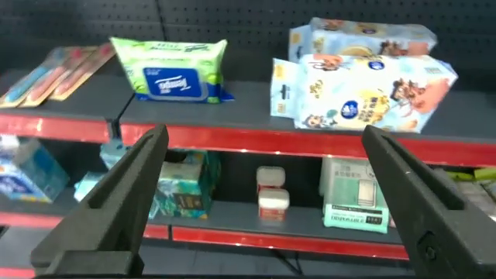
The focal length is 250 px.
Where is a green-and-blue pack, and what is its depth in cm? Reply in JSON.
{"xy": [172, 68], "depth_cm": 41.7}
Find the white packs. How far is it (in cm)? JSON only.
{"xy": [364, 89], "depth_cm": 36.1}
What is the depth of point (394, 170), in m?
0.100
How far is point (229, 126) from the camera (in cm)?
42.6
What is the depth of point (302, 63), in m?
0.370
